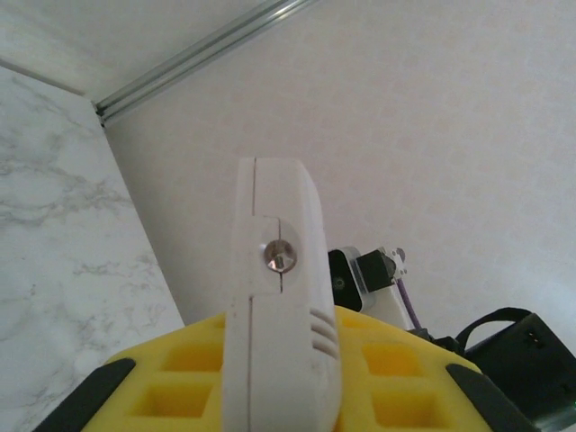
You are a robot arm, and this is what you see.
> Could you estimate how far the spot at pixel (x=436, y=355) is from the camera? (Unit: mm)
66 mm
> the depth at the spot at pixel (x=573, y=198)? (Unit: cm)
60.7 cm
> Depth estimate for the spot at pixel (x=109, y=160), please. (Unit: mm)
687 mm
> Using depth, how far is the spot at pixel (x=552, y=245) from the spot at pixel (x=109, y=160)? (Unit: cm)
83.5 cm
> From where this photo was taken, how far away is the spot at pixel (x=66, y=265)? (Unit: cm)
49.2 cm
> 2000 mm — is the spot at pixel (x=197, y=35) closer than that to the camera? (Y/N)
Y
